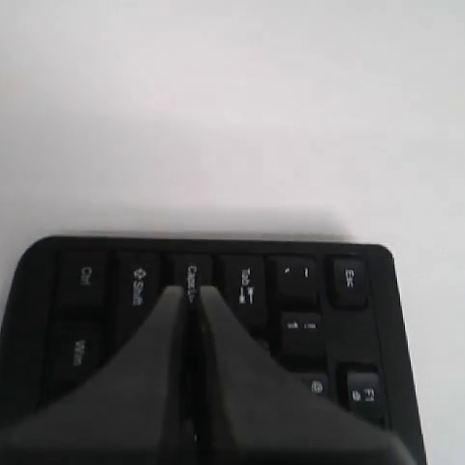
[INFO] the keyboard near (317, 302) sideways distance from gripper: 4.6 cm to the right
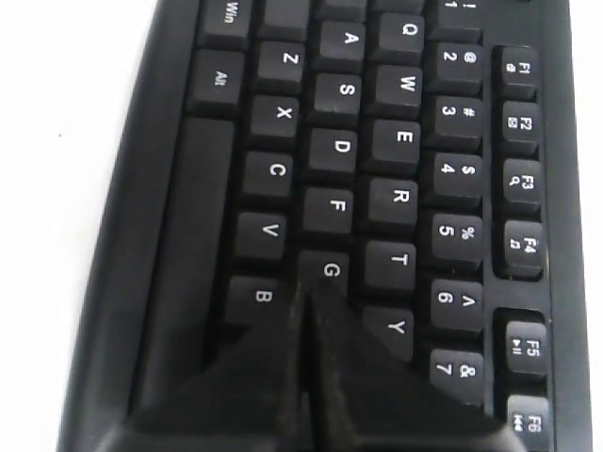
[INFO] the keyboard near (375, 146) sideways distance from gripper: 2.2 cm to the right
